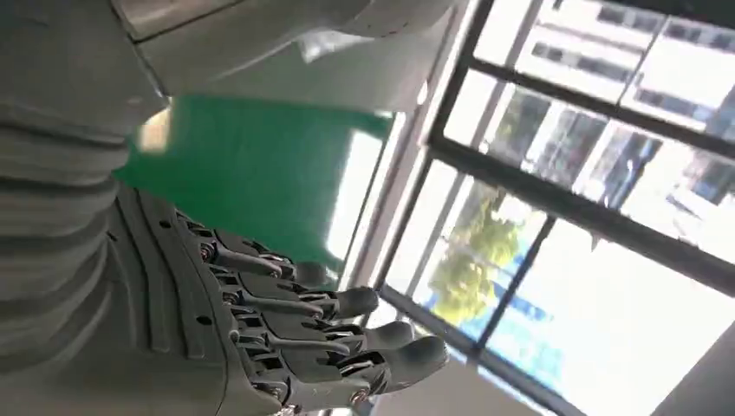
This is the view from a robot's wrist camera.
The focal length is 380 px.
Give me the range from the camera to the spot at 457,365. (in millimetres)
About 2622 mm
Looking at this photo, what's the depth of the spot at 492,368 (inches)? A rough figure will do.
About 103 in
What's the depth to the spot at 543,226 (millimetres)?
About 2430 mm
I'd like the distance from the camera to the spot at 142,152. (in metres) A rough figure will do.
About 0.41 m
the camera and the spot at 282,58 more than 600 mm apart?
No
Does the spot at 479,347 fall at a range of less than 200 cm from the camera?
No
